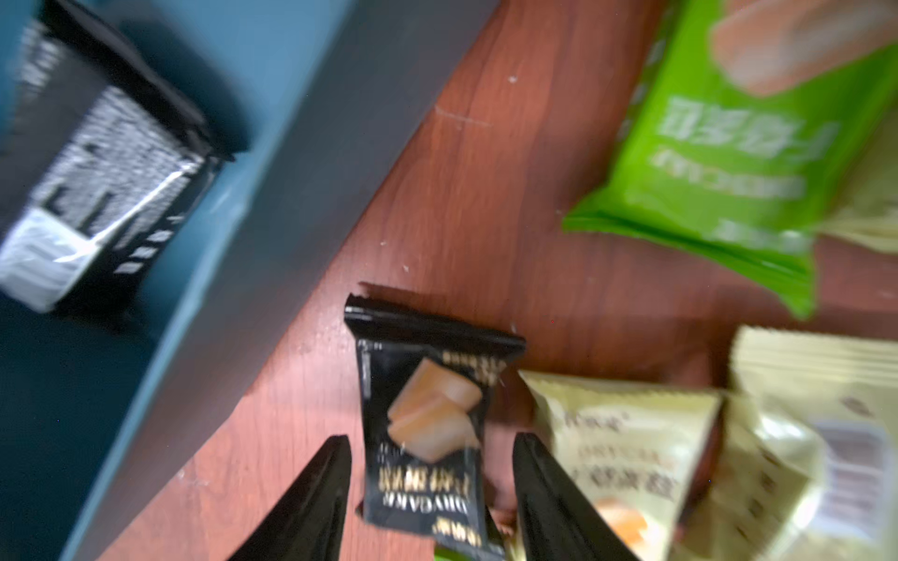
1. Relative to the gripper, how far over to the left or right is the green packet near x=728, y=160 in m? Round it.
right: 0.06
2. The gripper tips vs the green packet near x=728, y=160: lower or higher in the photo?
lower
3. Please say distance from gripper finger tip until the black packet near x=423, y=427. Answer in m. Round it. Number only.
0.01
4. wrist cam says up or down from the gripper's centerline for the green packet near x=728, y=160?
up
